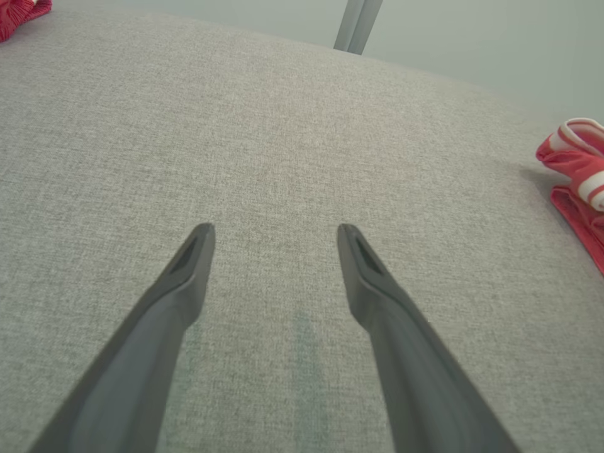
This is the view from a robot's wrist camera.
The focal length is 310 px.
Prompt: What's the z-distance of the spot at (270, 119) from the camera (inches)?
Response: Roughly 9in.

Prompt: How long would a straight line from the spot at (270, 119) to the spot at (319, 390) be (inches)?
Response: Roughly 7in.

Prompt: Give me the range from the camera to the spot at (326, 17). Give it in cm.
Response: Roughly 62cm.

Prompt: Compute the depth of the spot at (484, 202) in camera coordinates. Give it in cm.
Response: Roughly 22cm.

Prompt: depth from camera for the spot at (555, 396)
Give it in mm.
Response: Roughly 154mm.

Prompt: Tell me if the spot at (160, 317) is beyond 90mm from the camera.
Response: No.

